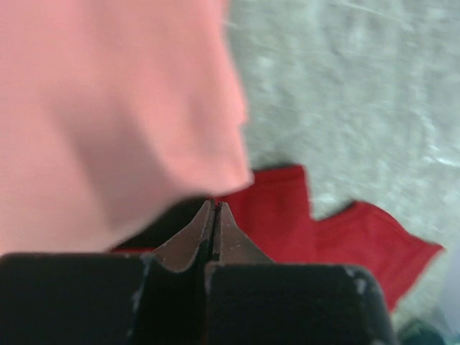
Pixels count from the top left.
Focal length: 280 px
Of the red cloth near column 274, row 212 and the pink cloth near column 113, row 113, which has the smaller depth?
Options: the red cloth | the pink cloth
the pink cloth
